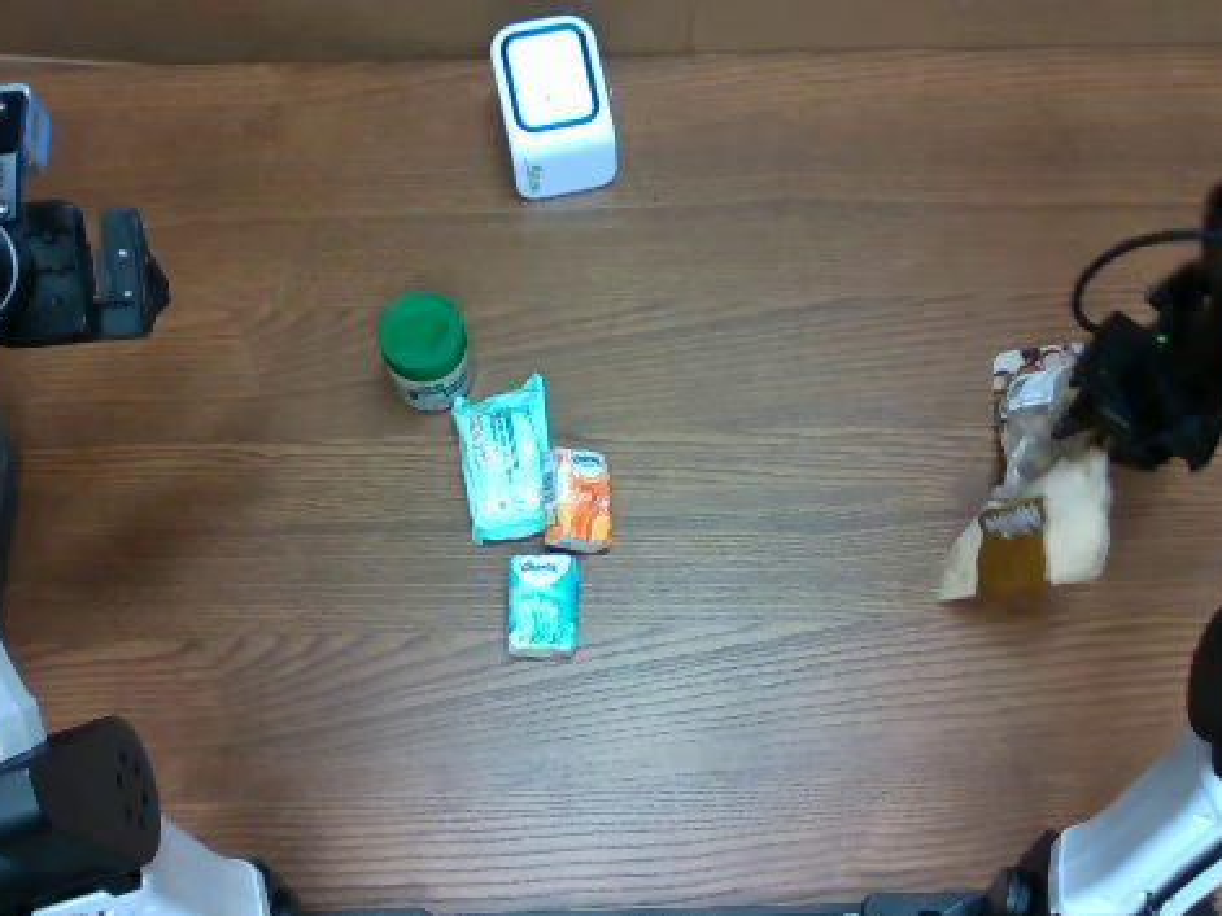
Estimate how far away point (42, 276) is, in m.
0.58
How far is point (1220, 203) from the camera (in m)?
0.72
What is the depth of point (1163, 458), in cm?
77.7
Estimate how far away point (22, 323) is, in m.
0.58
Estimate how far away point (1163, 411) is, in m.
0.74
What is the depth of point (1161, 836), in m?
0.58
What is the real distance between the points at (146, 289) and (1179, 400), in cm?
60.2
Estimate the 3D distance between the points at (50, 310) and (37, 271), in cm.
2.0
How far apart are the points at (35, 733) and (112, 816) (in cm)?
4.6
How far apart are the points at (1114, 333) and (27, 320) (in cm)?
65.0
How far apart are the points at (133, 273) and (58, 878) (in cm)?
29.5
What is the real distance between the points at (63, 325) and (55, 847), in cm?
26.9
